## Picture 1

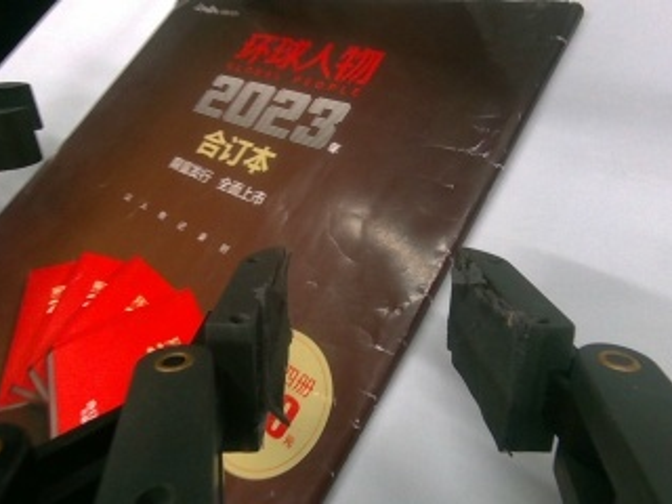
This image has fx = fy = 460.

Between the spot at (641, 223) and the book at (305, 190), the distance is 0.103 m.
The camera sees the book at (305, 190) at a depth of 0.165 m.
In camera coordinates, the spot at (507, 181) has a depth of 0.141 m.
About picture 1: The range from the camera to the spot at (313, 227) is 0.156 m.
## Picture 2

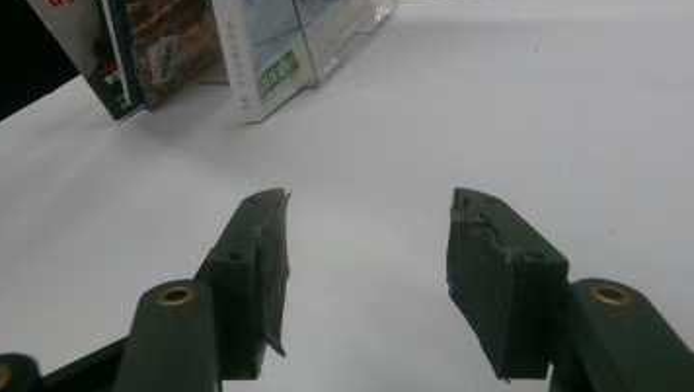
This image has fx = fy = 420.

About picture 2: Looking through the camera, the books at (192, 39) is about 0.349 m away.
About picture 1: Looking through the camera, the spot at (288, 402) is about 0.132 m away.
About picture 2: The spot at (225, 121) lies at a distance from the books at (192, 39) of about 0.096 m.
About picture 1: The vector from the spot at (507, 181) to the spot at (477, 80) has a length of 0.042 m.
